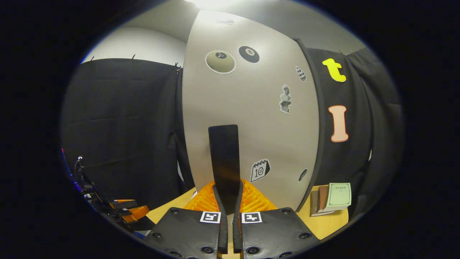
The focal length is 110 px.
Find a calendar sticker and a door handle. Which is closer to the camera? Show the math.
Calendar sticker: pixel (260, 170), depth ≈ 16.9 cm
Door handle: pixel (224, 154), depth ≈ 12.1 cm
Compare the depths: 12.1 < 16.9
Closer: door handle
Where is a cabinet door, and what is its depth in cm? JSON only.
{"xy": [248, 118], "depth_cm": 15.8}
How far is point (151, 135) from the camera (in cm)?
67.6
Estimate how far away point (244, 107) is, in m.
0.155
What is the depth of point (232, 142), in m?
0.123
